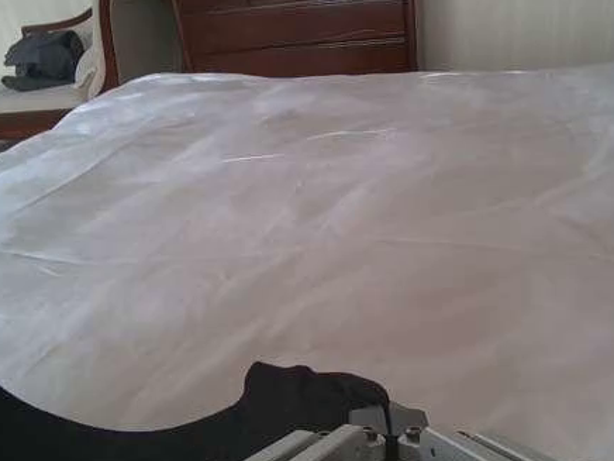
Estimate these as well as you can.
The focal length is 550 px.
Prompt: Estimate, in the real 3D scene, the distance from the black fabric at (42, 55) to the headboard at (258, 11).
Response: 4ft

